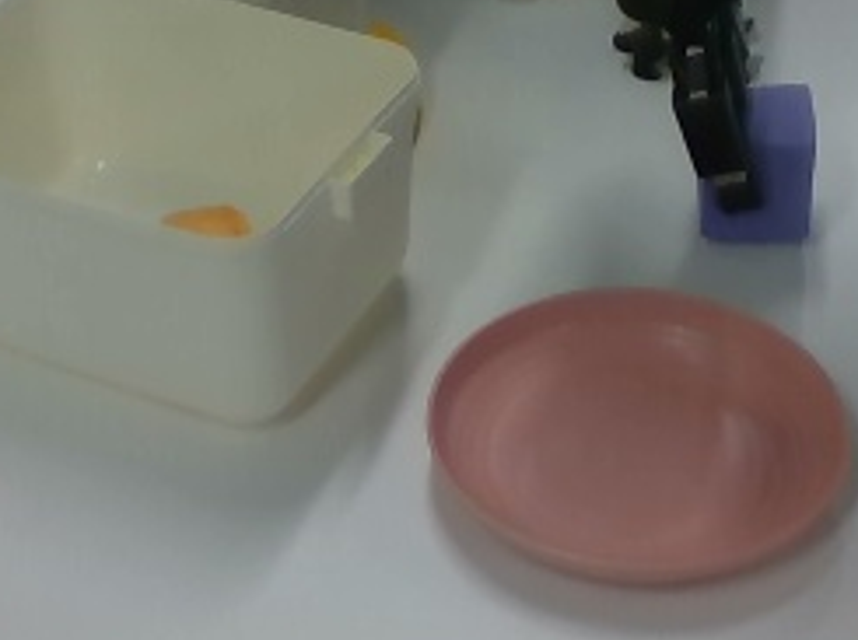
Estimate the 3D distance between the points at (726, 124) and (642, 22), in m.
0.066
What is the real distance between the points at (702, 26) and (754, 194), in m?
0.111
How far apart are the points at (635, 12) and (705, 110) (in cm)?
6.1
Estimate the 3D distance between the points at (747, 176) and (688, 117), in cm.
7.7
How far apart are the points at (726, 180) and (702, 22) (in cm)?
9.7
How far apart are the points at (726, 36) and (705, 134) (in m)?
0.056
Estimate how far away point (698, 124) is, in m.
1.059
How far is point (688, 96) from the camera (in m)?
1.054
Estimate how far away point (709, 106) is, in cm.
105.1
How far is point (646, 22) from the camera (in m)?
1.069
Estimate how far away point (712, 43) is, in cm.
106.5
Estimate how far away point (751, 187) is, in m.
1.117
